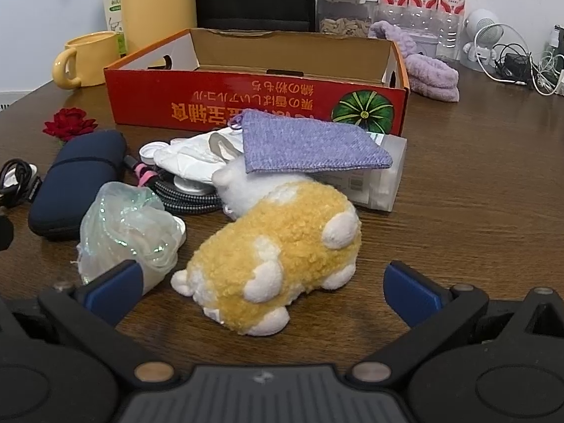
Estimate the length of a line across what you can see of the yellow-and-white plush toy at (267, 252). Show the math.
Actual size ≈ 8.0 cm
Endpoints: (217, 231), (345, 284)
Size in the image = √((345 - 217)² + (284 - 231)²) = 139 px
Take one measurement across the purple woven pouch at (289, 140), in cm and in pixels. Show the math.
Actual size ≈ 9.8 cm
Endpoints: (243, 140), (374, 141)
Size in the image = √((374 - 243)² + (141 - 140)²) = 131 px
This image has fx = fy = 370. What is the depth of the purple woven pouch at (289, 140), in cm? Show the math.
Depth = focal length · actual size / size in the image = 370 · 9.8 / 131 = 27.7 cm
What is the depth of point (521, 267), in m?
0.223
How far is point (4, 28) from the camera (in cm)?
96.9
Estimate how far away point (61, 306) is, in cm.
7.6
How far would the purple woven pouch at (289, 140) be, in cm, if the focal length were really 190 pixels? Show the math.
Depth = focal length · actual size / size in the image = 190 · 9.8 / 131 = 14.2 cm
